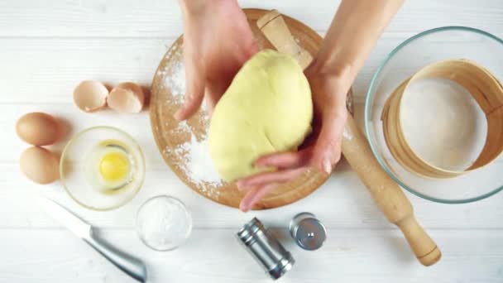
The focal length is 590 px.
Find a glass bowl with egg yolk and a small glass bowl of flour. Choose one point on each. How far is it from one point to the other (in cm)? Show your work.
Glass bowl with egg yolk: at (102, 168), depth ≈ 76.9 cm
Small glass bowl of flour: at (163, 223), depth ≈ 77.0 cm
Difference in the image plane ≈ 10.8 cm
Depth difference = 77.0 − 76.9 = 0.1 cm
Distance = √(difference in the image plane² + depth difference²) = √(10.8² + 0.1²) = 10.8 cm
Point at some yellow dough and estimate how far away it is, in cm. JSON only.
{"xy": [260, 114], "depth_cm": 58.1}
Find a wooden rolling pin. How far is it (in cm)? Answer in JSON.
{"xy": [361, 154], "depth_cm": 72.6}
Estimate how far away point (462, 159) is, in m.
0.731
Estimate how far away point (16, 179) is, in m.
0.789
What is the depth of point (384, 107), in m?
0.746
